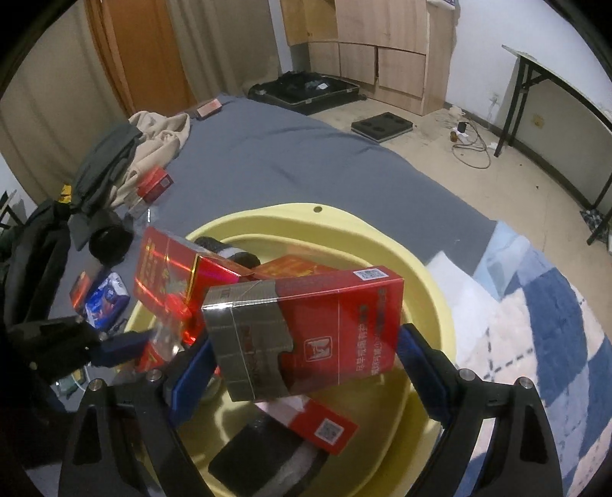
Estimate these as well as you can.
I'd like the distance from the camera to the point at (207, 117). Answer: 45.1 cm.
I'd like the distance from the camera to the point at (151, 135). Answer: 36.3 cm.
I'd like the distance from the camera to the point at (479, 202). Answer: 86.8 cm.
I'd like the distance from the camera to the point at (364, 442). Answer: 14.8 cm.
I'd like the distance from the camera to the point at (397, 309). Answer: 10.3 cm.
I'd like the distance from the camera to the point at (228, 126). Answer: 41.6 cm.
